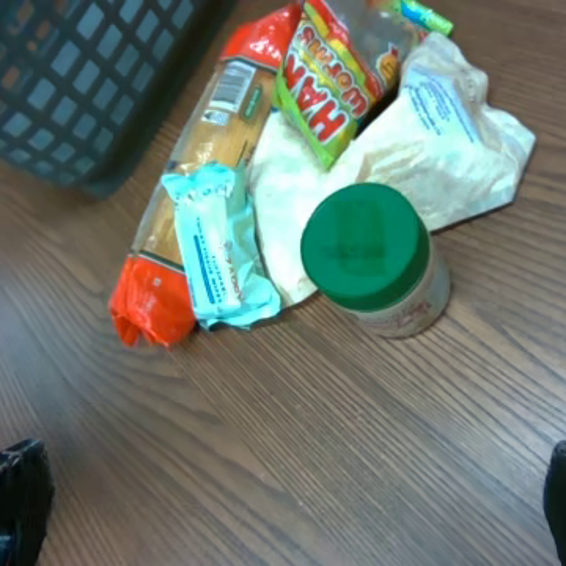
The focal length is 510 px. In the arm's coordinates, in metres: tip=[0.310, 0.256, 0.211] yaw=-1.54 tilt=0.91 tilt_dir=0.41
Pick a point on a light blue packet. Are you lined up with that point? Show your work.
Light blue packet: at (231, 290)
Spot straight below the gripper: (466, 485)
Offset right in the image ≈ -0.135 m
Offset up in the image ≈ 0.123 m
Image right, in the arm's axes = (cos(yaw), sin(yaw)) = (cos(-1.54), sin(-1.54)) = (0.031, -1.000)
Image up, in the arm's axes = (-sin(yaw), cos(yaw)) = (1.000, 0.031)
Move = offset right × image right + offset up × image up = -0.135 × (0.031, -1.000) + 0.123 × (1.000, 0.031) = (0.119, 0.139) m
Goal = tip + move = (0.310, 0.256) + (0.119, 0.139) = (0.429, 0.395) m
Length of the move = √(0.119² + 0.139²) = 0.183 m
Lined up (within 0.02 m)? 0.183 ≥ 0.02, so no
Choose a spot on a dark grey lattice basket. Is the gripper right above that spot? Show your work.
Dark grey lattice basket: at (43, 77)
Spot straight below the gripper: (466, 485)
Offset right in the image ≈ -0.266 m
Offset up in the image ≈ 0.290 m
Image right, in the arm's axes = (cos(yaw), sin(yaw)) = (cos(-1.54), sin(-1.54)) = (0.031, -1.000)
Image up, in the arm's axes = (-sin(yaw), cos(yaw)) = (1.000, 0.031)
Move = offset right × image right + offset up × image up = -0.266 × (0.031, -1.000) + 0.290 × (1.000, 0.031) = (0.282, 0.275) m
Goal = tip + move = (0.310, 0.256) + (0.282, 0.275) = (0.592, 0.531) m
Length of the move = √(0.282² + 0.275²) = 0.394 m
Lined up (within 0.02 m)? 0.394 ≥ 0.02, so no
